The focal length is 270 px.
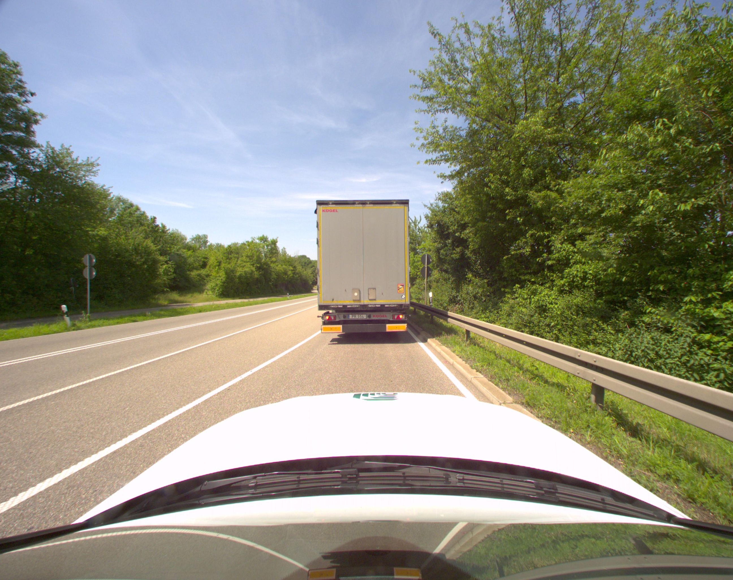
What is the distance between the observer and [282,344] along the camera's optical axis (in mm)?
7707

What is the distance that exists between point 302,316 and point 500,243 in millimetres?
10684

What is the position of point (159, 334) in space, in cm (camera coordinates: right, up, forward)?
(-760, -162, 983)

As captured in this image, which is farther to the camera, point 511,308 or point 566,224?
point 511,308

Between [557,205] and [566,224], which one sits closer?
[557,205]

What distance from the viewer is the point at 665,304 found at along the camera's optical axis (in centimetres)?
467

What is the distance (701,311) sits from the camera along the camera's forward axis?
4.04m

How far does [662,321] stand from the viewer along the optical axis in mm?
4435

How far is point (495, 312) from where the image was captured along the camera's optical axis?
34.7 ft

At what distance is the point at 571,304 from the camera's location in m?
6.55

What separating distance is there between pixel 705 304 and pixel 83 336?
15991mm

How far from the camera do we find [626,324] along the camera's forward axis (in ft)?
17.1

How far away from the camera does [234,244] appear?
7173 cm

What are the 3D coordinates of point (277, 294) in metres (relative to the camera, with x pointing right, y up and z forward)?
(-22.20, -1.33, 64.61)

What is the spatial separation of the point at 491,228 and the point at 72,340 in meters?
14.7

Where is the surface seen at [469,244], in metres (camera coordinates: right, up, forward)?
(4.88, 2.15, 13.72)

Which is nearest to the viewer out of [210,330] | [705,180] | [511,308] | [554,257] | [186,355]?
[705,180]

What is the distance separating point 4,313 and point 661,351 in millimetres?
27029

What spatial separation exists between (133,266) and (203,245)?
5699 cm

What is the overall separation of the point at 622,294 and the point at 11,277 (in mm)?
28086

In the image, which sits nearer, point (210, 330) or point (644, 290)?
point (644, 290)

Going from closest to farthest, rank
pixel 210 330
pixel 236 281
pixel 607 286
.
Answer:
pixel 607 286 < pixel 210 330 < pixel 236 281

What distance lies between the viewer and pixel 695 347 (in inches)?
166
